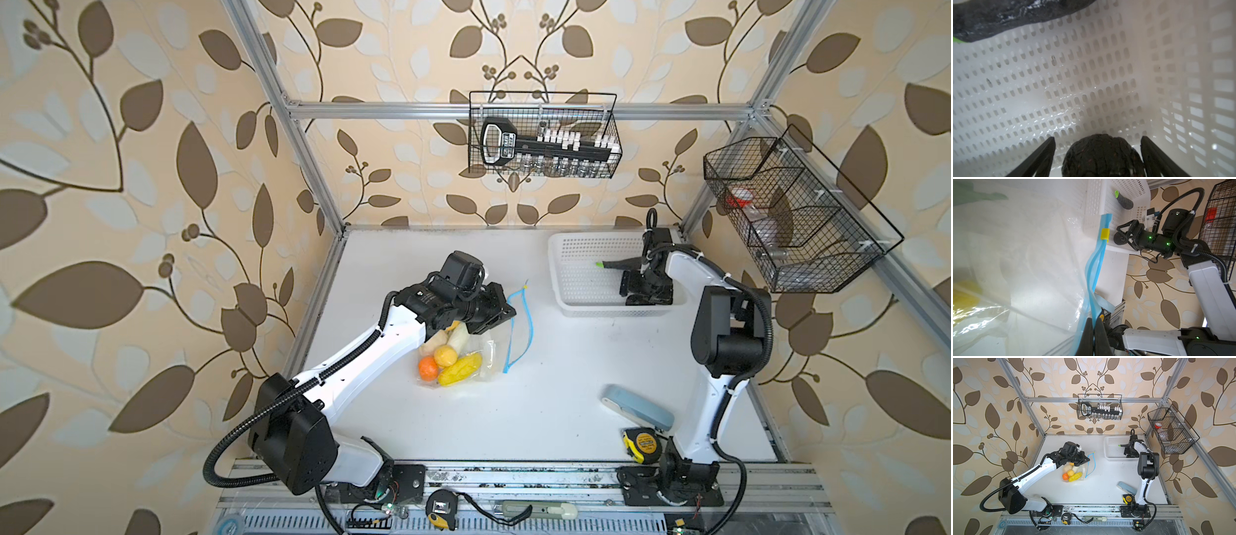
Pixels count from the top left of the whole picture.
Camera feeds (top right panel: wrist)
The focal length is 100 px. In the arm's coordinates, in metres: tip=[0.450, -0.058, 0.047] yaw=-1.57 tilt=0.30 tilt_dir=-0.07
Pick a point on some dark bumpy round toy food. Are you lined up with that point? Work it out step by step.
Dark bumpy round toy food: pixel (1103, 155)
Spot straight below the gripper: (1097, 142)
Error right in the picture ≈ 0.005 m
Error up in the picture ≈ 0.003 m
Picture right, in the arm's axes = (cos(yaw), sin(yaw)) = (cos(-1.57), sin(-1.57)) = (0.001, -1.000)
Picture up, in the arm's axes = (-sin(yaw), cos(yaw)) = (1.000, 0.001)
Move = error right × picture right + error up × picture up = 0.005 × (0.001, -1.000) + 0.003 × (1.000, 0.001) = (0.003, -0.005) m
Target = tip + move = (0.450, -0.058) + (0.003, -0.005) = (0.453, -0.063) m
Distance to move = √(0.003² + (-0.005)²) = 0.006 m
Lined up (within 0.02 m)? 0.006 < 0.02, so yes
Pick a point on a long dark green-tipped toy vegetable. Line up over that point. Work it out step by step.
Long dark green-tipped toy vegetable: pixel (1006, 15)
Spot straight below the gripper: (1097, 142)
Error right in the picture ≈ -0.066 m
Error up in the picture ≈ 0.101 m
Picture right, in the arm's axes = (cos(yaw), sin(yaw)) = (cos(-1.57), sin(-1.57)) = (0.001, -1.000)
Picture up, in the arm's axes = (-sin(yaw), cos(yaw)) = (1.000, 0.001)
Move = error right × picture right + error up × picture up = -0.066 × (0.001, -1.000) + 0.101 × (1.000, 0.001) = (0.101, 0.066) m
Target = tip + move = (0.450, -0.058) + (0.101, 0.066) = (0.551, 0.008) m
Distance to move = √(0.101² + 0.066²) = 0.121 m
Already lined up (within 0.02 m)? 0.121 ≥ 0.02, so no
